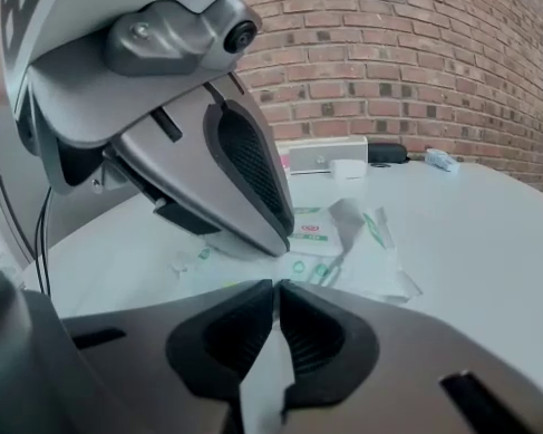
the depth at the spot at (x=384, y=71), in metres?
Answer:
0.340 m
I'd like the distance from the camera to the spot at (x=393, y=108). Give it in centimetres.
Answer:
39.1 cm
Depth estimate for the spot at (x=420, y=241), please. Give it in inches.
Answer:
5.8 in
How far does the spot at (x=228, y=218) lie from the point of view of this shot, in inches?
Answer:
3.2 in
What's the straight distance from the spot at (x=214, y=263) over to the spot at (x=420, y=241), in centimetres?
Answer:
20.4 cm
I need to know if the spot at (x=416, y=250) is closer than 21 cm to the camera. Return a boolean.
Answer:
True
